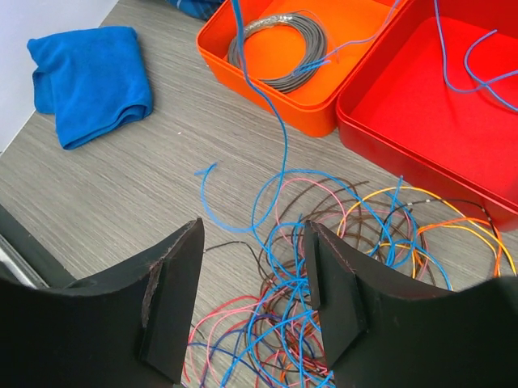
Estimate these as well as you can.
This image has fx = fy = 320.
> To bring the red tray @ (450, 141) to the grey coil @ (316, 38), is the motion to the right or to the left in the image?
Left
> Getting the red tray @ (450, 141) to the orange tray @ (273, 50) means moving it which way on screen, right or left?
Left
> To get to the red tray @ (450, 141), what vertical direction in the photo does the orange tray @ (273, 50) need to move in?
Down
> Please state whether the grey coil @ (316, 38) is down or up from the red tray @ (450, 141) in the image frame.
Up
